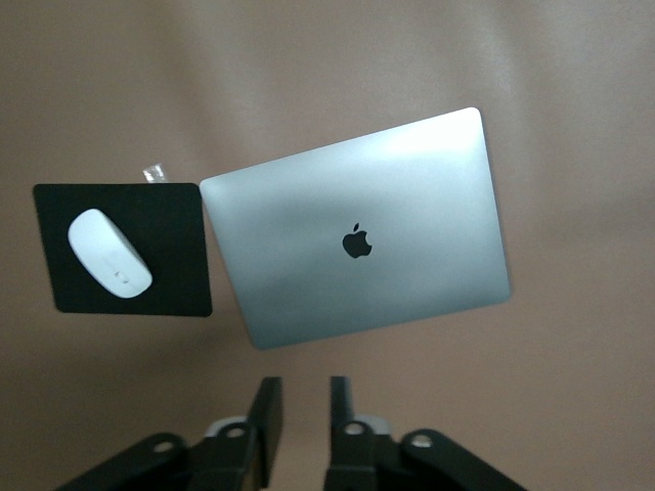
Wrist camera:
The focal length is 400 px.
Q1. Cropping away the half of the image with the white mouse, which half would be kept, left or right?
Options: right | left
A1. right

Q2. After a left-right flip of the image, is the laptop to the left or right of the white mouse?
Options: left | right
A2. left

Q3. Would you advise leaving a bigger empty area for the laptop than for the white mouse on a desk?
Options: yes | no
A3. yes

